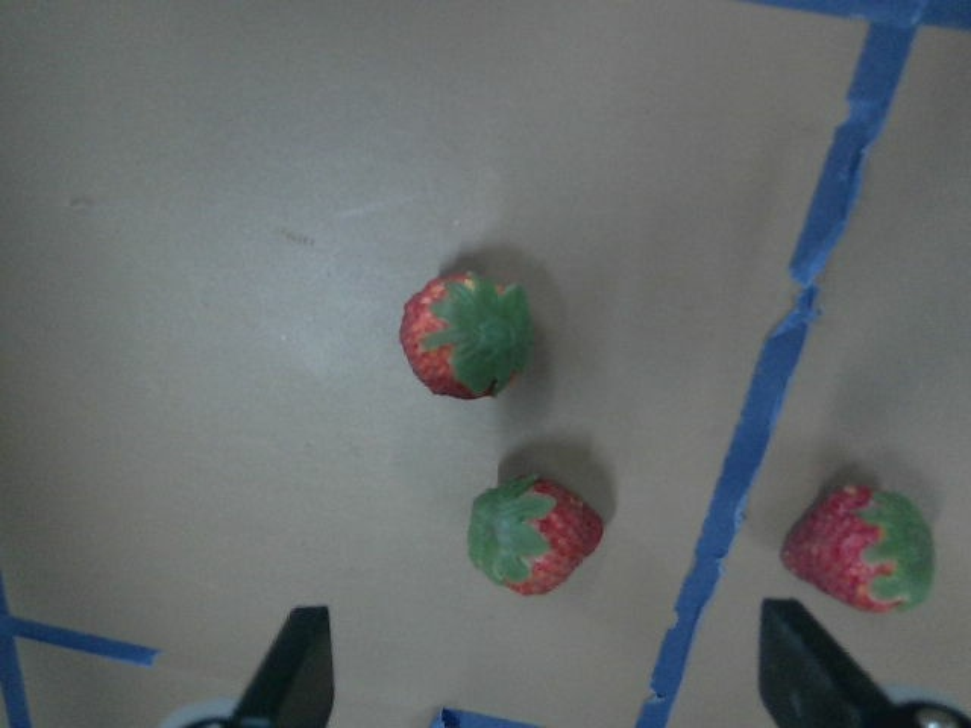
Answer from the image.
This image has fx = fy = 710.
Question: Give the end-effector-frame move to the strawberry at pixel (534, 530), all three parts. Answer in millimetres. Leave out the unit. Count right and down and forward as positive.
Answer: -1, -14, +20

